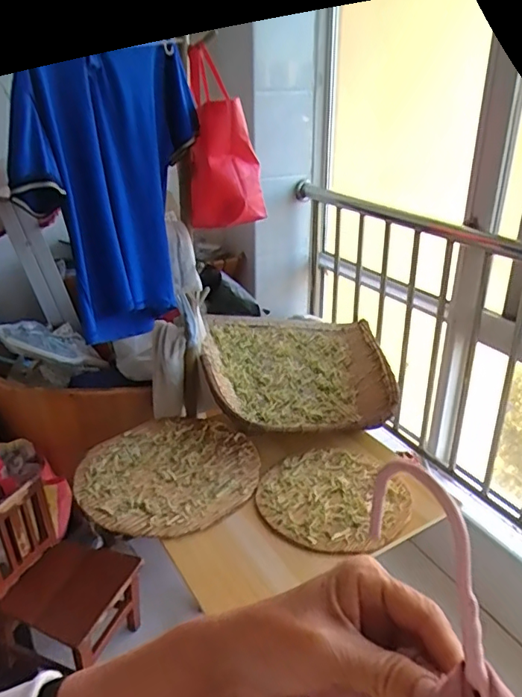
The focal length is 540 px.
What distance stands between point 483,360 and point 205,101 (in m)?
1.057

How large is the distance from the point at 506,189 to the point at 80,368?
137.7 cm

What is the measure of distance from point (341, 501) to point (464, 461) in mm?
594

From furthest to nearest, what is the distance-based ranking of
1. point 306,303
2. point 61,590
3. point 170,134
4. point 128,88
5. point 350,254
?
point 306,303
point 350,254
point 61,590
point 170,134
point 128,88

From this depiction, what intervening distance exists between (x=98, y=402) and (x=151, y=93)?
0.898 m

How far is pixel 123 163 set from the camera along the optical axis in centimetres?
120.8

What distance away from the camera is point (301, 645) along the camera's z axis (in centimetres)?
25.5

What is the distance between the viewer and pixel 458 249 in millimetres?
1491

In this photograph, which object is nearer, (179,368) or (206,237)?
(179,368)

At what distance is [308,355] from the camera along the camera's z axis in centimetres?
180.1

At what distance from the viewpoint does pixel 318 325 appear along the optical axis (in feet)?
6.335

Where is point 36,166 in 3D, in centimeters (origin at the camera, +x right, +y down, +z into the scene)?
(-43.3, -35.3, 103.9)

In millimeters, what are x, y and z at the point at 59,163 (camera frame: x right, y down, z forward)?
(-390, -359, 1040)

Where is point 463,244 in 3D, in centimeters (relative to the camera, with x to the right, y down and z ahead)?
(55.8, -28.7, 148.2)

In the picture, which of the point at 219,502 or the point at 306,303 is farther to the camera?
the point at 306,303

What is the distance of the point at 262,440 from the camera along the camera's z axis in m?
1.513

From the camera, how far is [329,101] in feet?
6.417

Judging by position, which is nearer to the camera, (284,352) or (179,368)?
(179,368)

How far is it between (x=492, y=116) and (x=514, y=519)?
1.110m

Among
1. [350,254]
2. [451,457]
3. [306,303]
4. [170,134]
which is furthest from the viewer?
[306,303]

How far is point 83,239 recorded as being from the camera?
4.024 ft

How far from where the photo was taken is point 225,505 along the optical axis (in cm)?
133.4

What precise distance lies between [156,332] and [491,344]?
0.974 m
